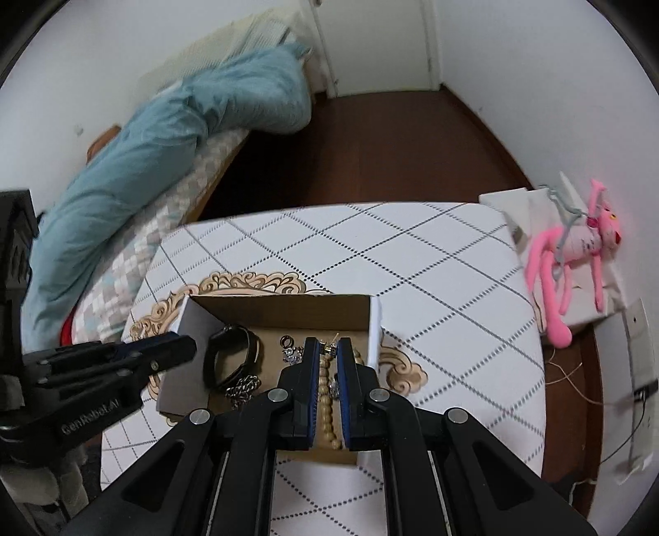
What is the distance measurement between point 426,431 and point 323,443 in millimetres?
164

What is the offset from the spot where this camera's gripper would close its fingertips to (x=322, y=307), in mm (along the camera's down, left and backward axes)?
(-14, 5, -77)

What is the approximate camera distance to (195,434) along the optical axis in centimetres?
5.6

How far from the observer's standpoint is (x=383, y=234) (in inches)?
11.70

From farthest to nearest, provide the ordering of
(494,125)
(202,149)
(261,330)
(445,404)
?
(494,125) > (202,149) > (261,330) > (445,404)

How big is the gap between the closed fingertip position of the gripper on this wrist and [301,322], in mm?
112

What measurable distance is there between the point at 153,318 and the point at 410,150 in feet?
4.108

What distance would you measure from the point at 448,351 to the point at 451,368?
17mm

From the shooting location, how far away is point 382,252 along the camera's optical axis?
11.21 inches

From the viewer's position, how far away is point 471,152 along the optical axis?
40.22 inches

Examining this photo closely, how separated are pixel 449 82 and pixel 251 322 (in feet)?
6.893

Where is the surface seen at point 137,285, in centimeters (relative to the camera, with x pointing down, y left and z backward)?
(1.1, 35.5, -37.9)

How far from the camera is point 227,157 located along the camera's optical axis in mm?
647

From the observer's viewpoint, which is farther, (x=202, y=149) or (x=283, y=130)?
(x=283, y=130)

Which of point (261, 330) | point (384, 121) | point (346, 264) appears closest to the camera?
point (261, 330)

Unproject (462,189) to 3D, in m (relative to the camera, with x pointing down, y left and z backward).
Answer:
(-0.378, -0.563, -0.908)

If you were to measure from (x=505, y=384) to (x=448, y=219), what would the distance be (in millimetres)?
205

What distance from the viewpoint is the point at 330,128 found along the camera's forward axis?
4.554 feet

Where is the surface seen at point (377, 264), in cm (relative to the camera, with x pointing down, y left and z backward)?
(-1.8, -5.5, -27.8)

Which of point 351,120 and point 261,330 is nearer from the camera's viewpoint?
point 261,330

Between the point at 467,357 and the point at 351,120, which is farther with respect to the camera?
the point at 351,120

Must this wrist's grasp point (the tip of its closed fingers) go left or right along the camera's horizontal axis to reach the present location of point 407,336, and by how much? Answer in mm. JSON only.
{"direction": "right", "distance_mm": 75}

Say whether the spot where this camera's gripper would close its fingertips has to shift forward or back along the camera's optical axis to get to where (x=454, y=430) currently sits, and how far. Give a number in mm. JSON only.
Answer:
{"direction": "back", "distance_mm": 73}

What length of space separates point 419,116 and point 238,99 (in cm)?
121.5

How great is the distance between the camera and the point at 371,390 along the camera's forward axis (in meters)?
0.079

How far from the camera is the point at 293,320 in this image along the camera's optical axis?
0.238 m

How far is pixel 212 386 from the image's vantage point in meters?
0.234
